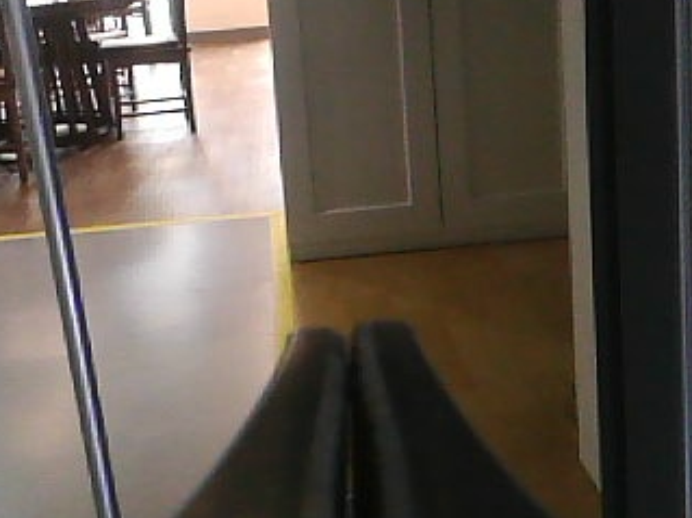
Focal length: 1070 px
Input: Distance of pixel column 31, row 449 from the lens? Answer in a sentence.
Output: The distance from the camera to pixel column 31, row 449 is 2.386 m.
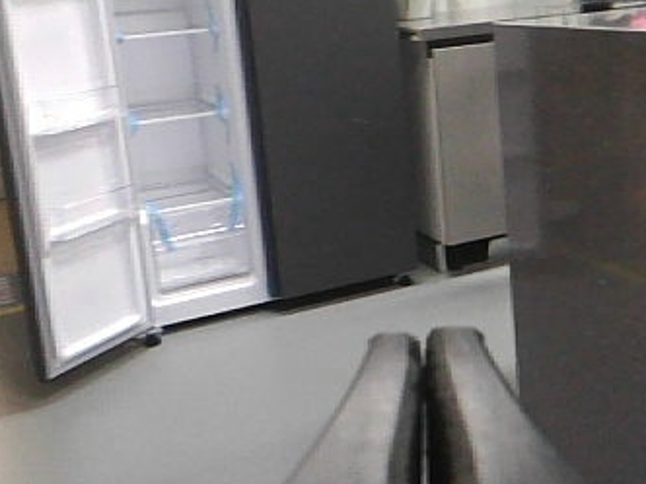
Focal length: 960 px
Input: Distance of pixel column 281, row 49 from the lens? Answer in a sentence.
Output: The distance from the camera to pixel column 281, row 49 is 2.843 m.
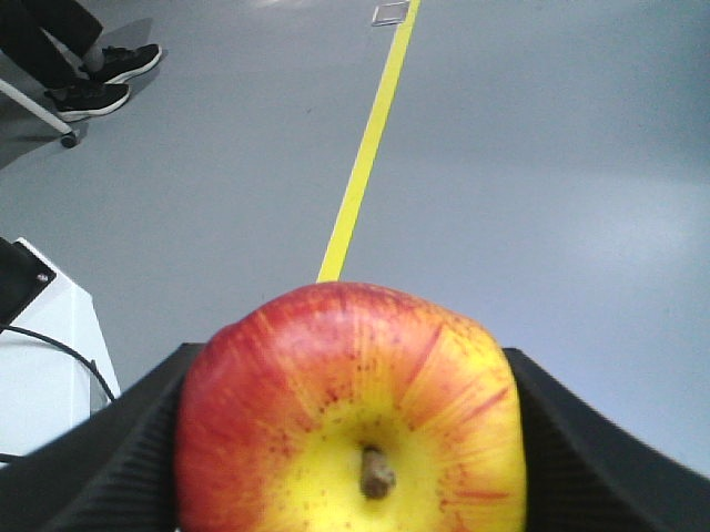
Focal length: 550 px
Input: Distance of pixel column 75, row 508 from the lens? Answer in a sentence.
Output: The distance from the camera to pixel column 75, row 508 is 0.067 m.
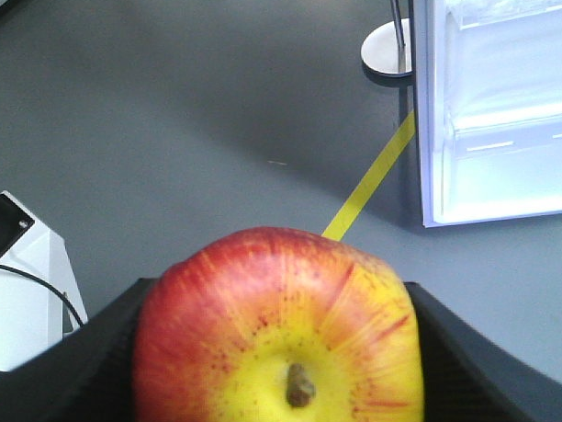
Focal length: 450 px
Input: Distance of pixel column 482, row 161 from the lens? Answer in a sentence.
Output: The distance from the camera to pixel column 482, row 161 is 0.918 m.
